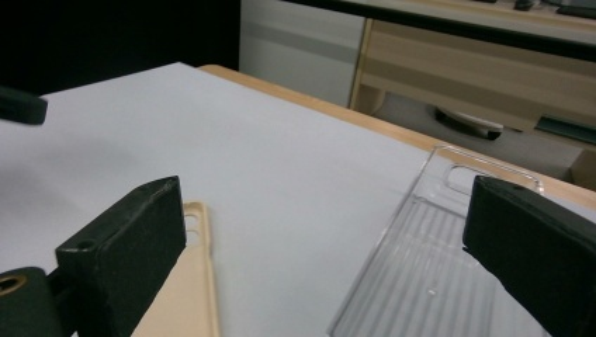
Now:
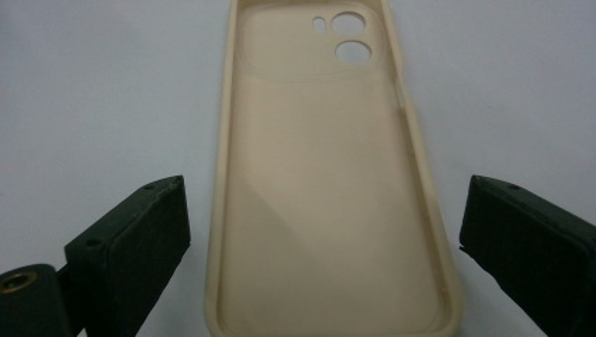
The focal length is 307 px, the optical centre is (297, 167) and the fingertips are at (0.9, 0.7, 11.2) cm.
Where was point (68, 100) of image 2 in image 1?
out of view
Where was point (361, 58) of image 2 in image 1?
[193, 239]
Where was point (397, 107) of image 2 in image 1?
[205, 269]
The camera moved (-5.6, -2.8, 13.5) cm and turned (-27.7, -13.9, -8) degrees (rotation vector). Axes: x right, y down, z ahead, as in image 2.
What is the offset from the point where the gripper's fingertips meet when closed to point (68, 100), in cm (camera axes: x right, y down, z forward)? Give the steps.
Match in image 1: out of view, so can't triangulate
Depth by eye ≈ 14.2 cm
Right of the camera = (x - centre x) · depth / focal length = (68 - 297) · 14.2 / 307 = -10.6 cm
Down from the camera = (y - centre y) · depth / focal length = (100 - 167) · 14.2 / 307 = -3.1 cm
From the fingertips = (right, down, depth) - fingertips = (-10.6, -3.1, 14.2) - (0.9, 0.7, 11.2) = (-11.5, -3.8, 3.0) cm
Between the fingers? no
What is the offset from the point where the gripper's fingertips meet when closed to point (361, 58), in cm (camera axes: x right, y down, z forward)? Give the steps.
Match in image 1: (193, 239)
Lens distortion: small
Corrected for the turn = (193, 239) rotated by (27.7, 13.9, 8) degrees = (273, 78)
Disparity in x = 273 - 361 = -88 px
Pixels from centre = 273 - 297 = -24 px
Depth = (focal length · move right - pixels from centre · move ahead) / disparity = (307 · (-5.6) - (-24) · 13.5) / (-88) = (-1719.2 - (-324)) / (-88) = -1395.2 / (-88) = 15.9 cm
Right of the camera = (x - centre x) · depth / focal length = (361 - 297) · 15.9 / 307 = 3.3 cm
Down from the camera = (y - centre y) · depth / focal length = (58 - 167) · 15.9 / 307 = -5.6 cm
From the fingertips = (right, down, depth) - fingertips = (3.3, -5.6, 15.9) - (0.9, 0.7, 11.2) = (2.4, -6.3, 4.7) cm
Between the fingers? no
